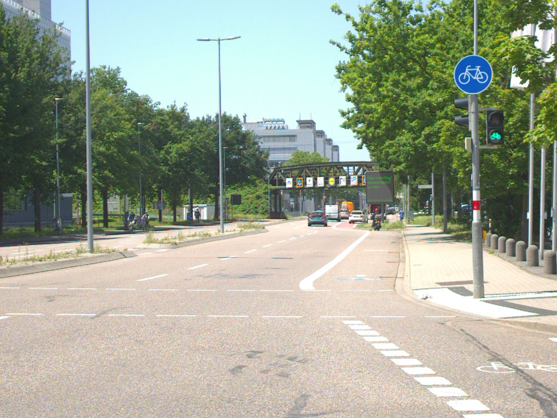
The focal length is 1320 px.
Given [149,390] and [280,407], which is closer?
[280,407]

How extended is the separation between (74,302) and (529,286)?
26.1 ft

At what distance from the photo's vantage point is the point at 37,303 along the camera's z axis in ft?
65.0

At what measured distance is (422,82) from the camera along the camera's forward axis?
52.1 meters

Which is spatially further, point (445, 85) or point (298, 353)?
point (445, 85)

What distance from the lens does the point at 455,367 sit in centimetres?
1214

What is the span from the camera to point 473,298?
2071cm

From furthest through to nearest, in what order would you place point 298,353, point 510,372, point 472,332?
point 472,332 > point 298,353 > point 510,372

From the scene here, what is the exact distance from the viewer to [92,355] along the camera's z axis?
1323 centimetres

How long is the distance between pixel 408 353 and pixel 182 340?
8.75 ft

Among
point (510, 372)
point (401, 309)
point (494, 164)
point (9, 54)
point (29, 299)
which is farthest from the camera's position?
point (9, 54)

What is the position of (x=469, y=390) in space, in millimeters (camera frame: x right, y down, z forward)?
(1548, 1458, 10685)

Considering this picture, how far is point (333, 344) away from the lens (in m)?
14.2

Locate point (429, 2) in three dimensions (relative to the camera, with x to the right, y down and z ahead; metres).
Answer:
(6.16, -8.34, 53.73)

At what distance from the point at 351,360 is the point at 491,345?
2.01 m

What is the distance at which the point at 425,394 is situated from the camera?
1043cm

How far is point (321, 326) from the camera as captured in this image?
634 inches

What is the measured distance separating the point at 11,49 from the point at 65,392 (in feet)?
233

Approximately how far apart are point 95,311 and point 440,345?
20.1ft

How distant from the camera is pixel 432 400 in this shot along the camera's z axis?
10.0 meters

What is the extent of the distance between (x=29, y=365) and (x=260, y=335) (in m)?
3.54

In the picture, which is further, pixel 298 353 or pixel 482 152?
pixel 482 152

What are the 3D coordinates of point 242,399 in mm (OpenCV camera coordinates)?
(-275, 1460, 10193)
